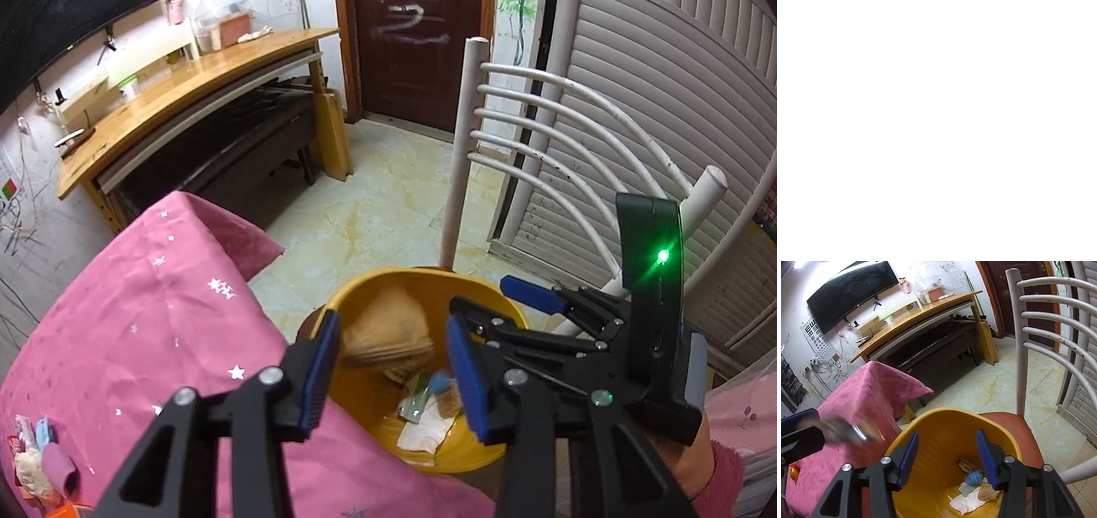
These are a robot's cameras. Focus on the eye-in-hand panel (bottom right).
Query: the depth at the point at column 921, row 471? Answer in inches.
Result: From the viewpoint of this photo, the point at column 921, row 471 is 11.7 in away.
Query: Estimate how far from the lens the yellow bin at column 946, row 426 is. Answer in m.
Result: The yellow bin at column 946, row 426 is at a depth of 0.286 m.
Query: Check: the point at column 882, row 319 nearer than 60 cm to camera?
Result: no
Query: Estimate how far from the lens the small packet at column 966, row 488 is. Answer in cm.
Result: The depth of the small packet at column 966, row 488 is 30.1 cm.
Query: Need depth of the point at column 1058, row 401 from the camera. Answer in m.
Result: The z-distance from the camera to the point at column 1058, row 401 is 0.618 m.
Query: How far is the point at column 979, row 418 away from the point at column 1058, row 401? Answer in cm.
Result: The vector from the point at column 979, row 418 to the point at column 1058, row 401 has a length of 80.0 cm.
